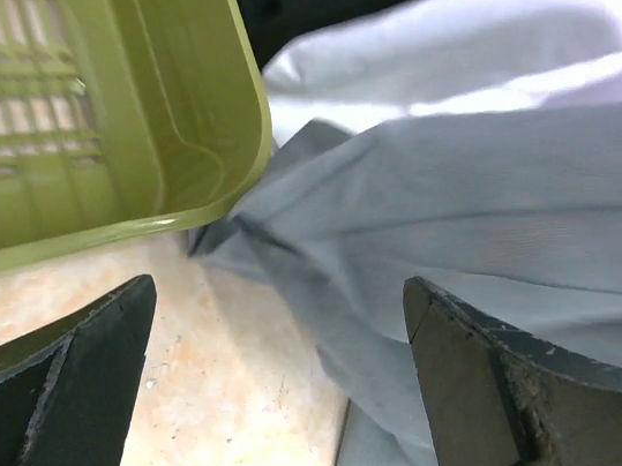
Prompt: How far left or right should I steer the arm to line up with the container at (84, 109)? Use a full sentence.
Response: The side-to-side move that centers the gripper on the container is 0.165 meters left.

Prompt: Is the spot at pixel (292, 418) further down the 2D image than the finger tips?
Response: Yes.

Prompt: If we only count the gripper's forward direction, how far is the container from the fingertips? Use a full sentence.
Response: Moving straight along its axis, the tool tip reaches the level of the container after 0.239 meters.

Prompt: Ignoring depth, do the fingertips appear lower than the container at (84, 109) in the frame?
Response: Yes.

